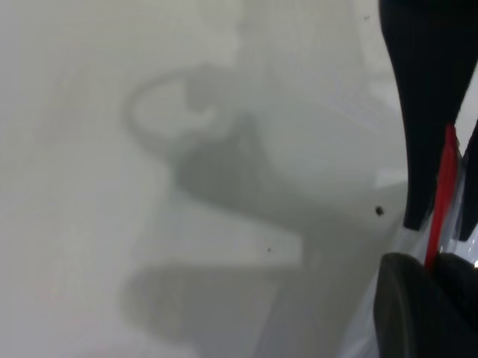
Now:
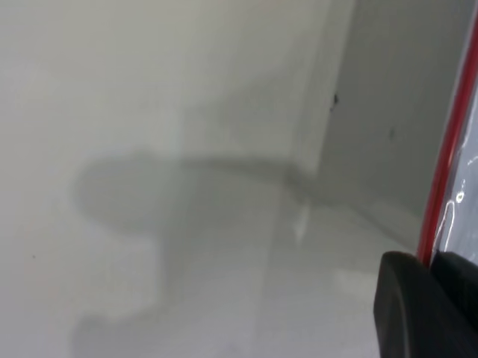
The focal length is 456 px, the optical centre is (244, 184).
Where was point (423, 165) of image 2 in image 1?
out of view
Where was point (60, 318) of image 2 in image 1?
out of view
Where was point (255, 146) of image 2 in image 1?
out of view
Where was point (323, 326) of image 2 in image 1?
out of view
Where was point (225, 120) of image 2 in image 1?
out of view
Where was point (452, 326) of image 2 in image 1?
on the gripper
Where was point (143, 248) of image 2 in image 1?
out of view
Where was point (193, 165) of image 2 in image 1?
out of view
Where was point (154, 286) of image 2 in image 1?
out of view
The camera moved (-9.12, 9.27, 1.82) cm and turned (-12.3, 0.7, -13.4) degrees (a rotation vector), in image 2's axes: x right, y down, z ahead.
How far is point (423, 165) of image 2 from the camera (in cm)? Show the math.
Match in image 1: out of view, so can't triangulate
Estimated depth ~ 20.3 cm
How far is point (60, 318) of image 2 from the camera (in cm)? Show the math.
Match in image 1: out of view, so can't triangulate
Estimated depth ~ 19.1 cm
